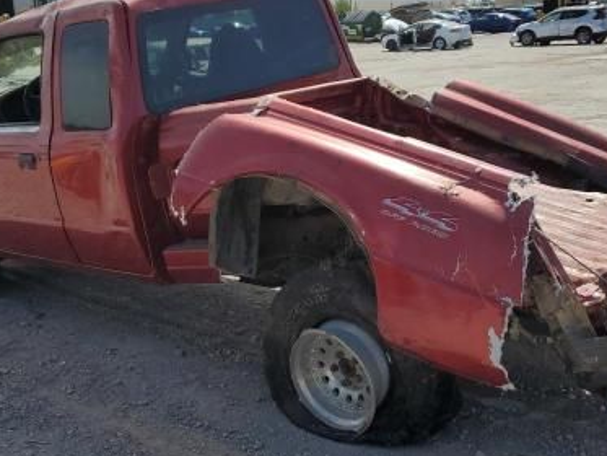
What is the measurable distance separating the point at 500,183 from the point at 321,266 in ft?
3.20

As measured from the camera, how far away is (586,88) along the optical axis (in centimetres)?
1619

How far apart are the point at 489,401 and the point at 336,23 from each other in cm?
248

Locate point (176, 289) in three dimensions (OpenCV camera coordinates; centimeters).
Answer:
(-86, 41, 572)

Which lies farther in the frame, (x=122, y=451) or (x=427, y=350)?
(x=122, y=451)

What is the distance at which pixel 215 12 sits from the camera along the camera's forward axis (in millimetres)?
4548

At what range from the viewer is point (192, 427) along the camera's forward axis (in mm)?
3943

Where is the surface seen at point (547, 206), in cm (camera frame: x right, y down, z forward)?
(122, -11, 413)

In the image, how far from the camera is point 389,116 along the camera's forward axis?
186 inches

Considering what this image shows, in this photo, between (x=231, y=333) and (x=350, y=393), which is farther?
(x=231, y=333)

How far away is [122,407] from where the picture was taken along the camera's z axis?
420cm

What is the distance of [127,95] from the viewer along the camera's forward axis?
4.13 meters

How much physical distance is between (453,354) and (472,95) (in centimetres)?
214

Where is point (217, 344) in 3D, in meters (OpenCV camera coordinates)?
(-0.49, 0.67, 4.83)

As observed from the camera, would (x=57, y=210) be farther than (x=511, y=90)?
No

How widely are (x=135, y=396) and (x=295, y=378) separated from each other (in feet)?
3.41

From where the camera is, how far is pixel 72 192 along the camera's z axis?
4502 mm

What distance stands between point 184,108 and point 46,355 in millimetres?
1758

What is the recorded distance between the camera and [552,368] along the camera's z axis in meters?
3.03

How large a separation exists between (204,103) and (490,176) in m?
1.92

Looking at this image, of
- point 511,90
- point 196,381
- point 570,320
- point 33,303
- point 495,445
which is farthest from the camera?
point 511,90

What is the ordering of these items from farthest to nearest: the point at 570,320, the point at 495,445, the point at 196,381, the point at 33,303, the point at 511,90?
1. the point at 511,90
2. the point at 33,303
3. the point at 196,381
4. the point at 495,445
5. the point at 570,320

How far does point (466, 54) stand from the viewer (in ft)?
105
